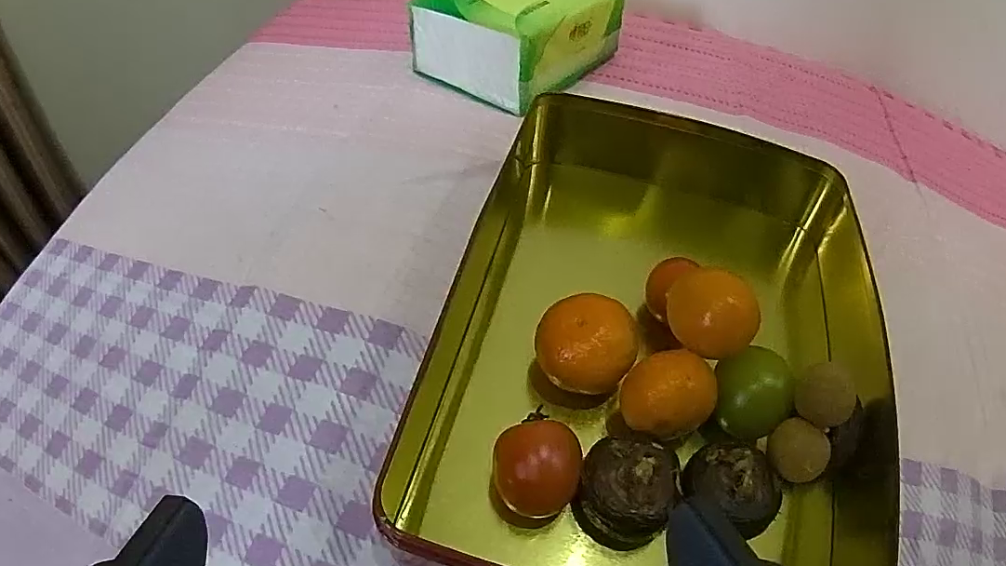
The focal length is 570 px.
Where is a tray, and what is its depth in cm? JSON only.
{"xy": [602, 190], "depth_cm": 29.7}
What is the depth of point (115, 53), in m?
0.671
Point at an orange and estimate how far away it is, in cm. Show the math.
Pixel: (587, 332)
Opposite edges: (535, 343), (638, 343)
Span in pixels = 638 - 535 = 103 px
Real span ~ 4.0 cm
Distance = focal length * real span / span in pixels = 570 * 4.0 / 103 = 22.1 cm
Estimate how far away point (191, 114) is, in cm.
37.5
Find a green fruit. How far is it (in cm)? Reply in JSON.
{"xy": [757, 383], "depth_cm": 19.3}
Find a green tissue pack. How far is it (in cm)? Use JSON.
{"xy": [509, 34], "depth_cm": 30.4}
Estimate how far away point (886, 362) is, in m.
0.174
